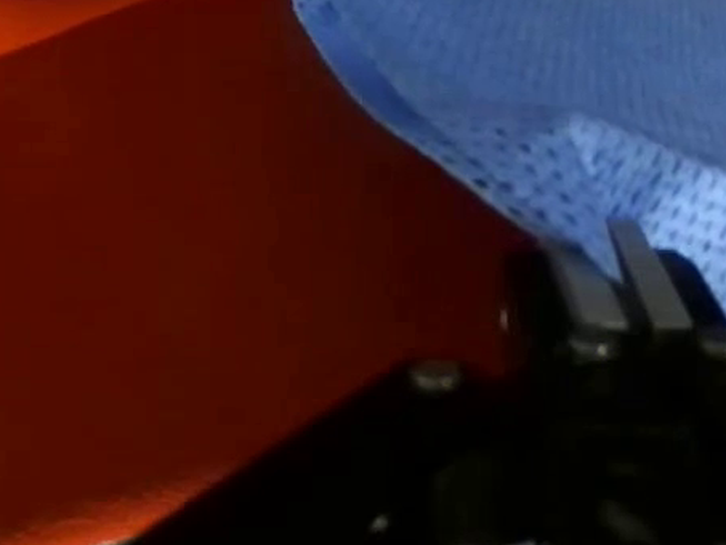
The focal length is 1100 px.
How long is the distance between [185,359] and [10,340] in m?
0.058

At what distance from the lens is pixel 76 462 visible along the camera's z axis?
242 millimetres

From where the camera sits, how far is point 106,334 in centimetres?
28.1

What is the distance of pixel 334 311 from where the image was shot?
0.261 meters

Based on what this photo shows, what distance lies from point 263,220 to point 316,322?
51 millimetres

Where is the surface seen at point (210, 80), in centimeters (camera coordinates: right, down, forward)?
(-5.1, -6.5, 36.7)

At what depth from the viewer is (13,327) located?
29.7cm

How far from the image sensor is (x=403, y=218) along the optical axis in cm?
28.0

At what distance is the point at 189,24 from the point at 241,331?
0.576ft

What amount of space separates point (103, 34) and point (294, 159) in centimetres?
14.4

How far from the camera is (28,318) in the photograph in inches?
11.73

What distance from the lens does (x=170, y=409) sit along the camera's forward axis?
24.9 centimetres

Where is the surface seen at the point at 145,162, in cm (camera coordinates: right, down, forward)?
(-6.8, -3.5, 34.3)

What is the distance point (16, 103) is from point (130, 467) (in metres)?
0.211

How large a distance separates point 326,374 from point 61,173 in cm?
15.2

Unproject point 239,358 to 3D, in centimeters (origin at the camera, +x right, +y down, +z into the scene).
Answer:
(-2.8, 1.9, 25.7)

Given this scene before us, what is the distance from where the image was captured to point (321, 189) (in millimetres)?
301

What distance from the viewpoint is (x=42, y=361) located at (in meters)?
0.281
